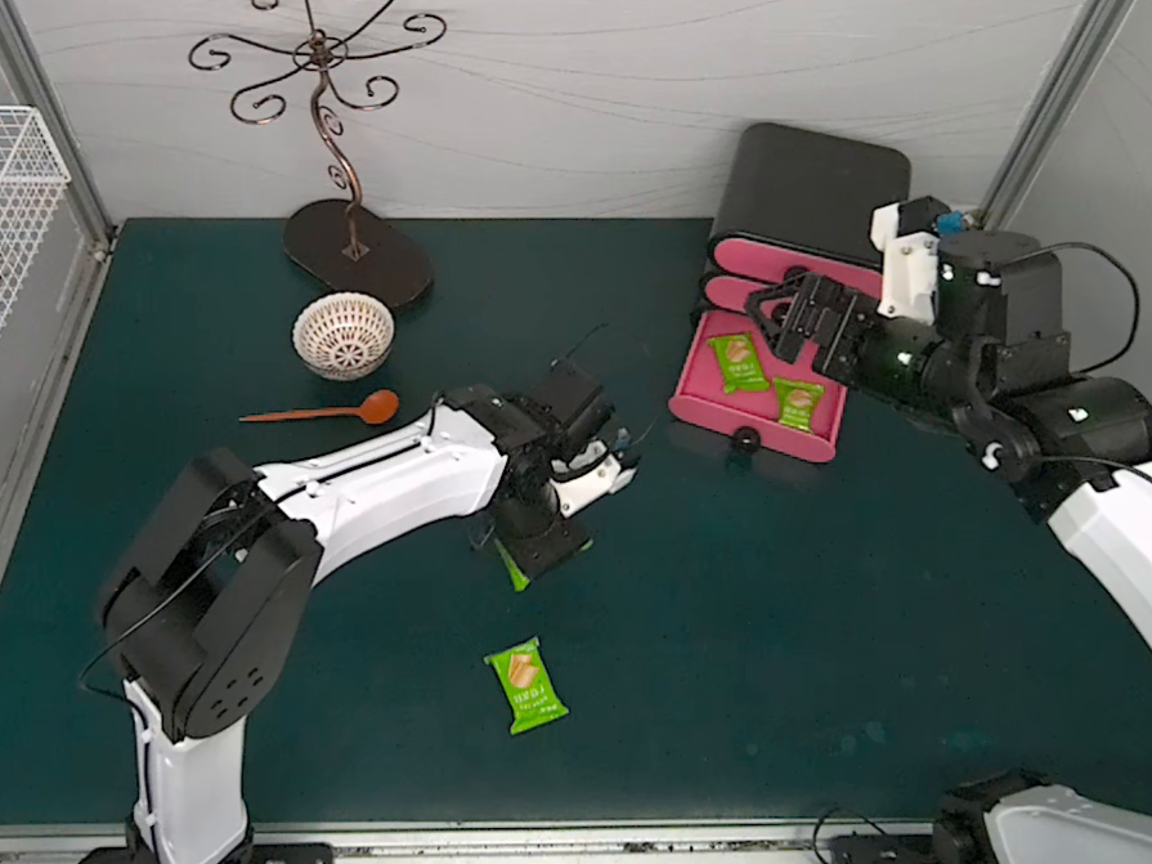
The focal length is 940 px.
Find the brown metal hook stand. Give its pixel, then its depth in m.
(354, 247), 1.191 m
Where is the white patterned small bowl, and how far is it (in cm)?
(341, 338), 110.4 cm
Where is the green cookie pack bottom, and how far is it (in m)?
(521, 674), 0.856 m
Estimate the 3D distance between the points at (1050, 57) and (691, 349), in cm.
54.4
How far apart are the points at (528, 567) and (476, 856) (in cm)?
23.6
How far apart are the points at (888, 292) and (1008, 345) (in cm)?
12.2
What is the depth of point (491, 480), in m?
0.638
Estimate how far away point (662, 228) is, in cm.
122.4
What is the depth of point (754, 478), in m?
1.022
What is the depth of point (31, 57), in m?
1.059
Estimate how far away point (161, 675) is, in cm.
48.3
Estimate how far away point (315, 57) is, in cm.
94.8
